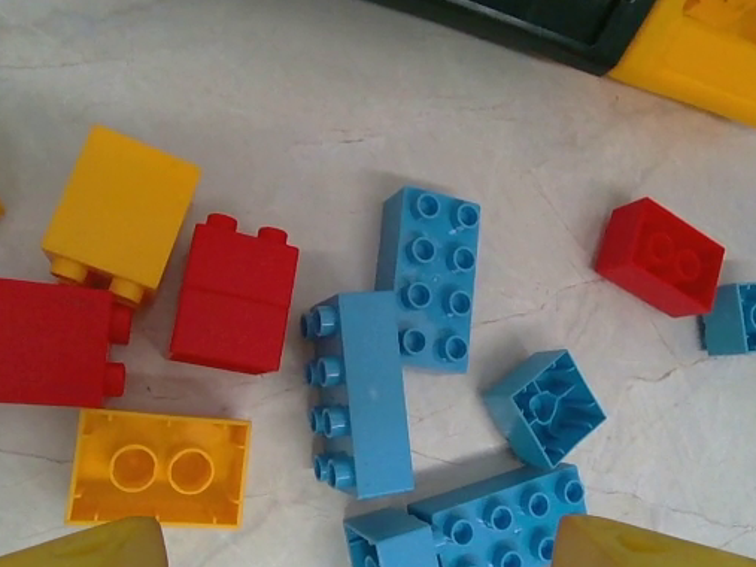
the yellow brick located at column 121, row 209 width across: 31 mm.
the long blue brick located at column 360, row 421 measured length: 62 mm.
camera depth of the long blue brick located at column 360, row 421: 179 mm.
